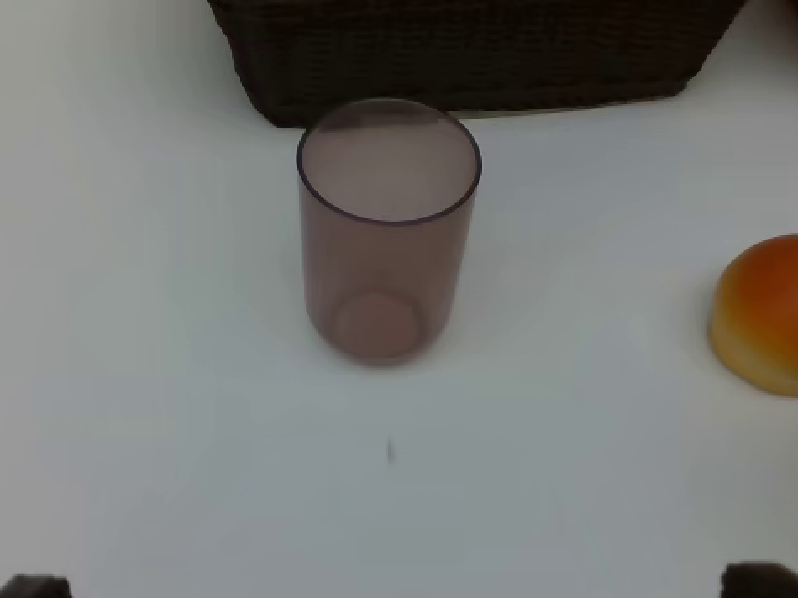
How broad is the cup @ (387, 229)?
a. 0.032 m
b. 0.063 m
b.
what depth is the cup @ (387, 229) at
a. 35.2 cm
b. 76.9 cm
a.
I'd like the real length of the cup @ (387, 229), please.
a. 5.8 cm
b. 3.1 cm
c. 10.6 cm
c.
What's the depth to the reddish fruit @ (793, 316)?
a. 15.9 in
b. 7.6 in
a.
